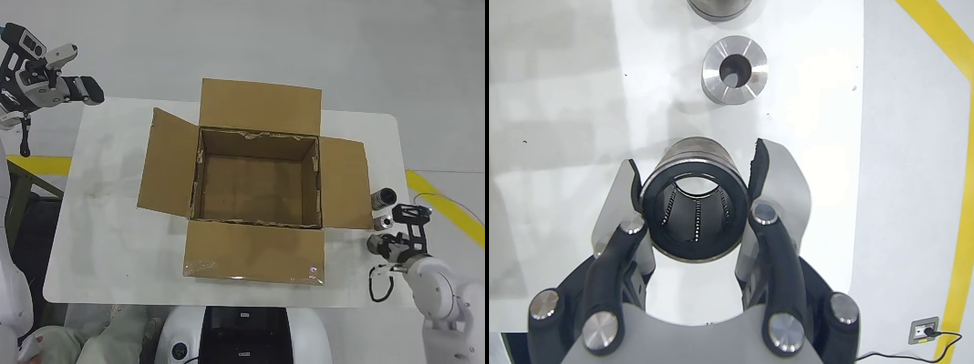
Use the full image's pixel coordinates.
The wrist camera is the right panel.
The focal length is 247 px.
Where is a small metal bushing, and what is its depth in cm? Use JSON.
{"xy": [734, 72], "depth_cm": 14.3}
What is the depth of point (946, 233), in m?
0.838
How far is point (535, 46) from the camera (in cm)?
18.3
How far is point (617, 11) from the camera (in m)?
0.178
